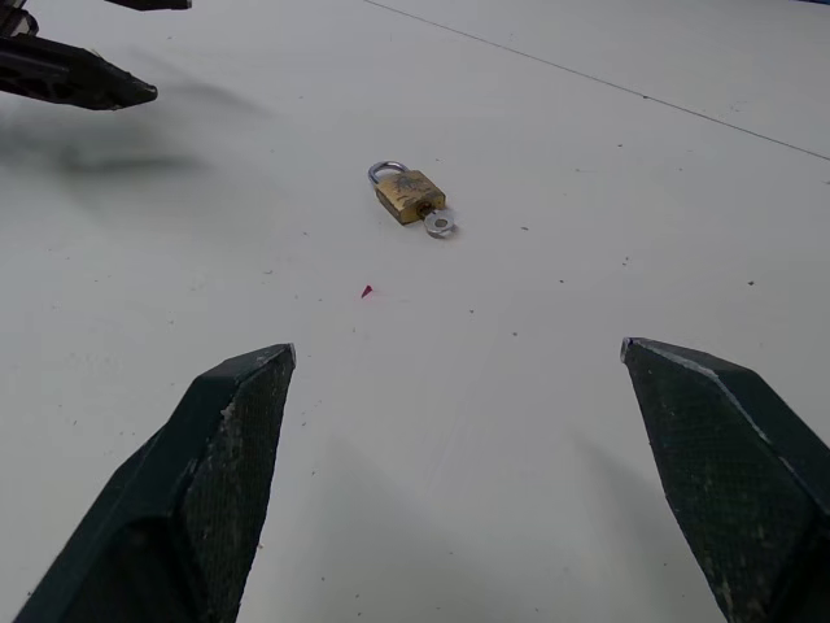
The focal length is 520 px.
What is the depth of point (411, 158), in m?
0.25
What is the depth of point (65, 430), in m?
0.15
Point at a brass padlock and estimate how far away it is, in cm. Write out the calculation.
Location: (407, 194)
Endpoints: (393, 216), (429, 180)
Apparent size = sqrt((429 - 393)^2 + (216 - 180)^2) = 51 px
True size: about 2.2 cm
Distance from the camera = focal length * true size / apparent size = 520 * 2.2 / 51 = 22.4 cm
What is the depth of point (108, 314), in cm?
18.4
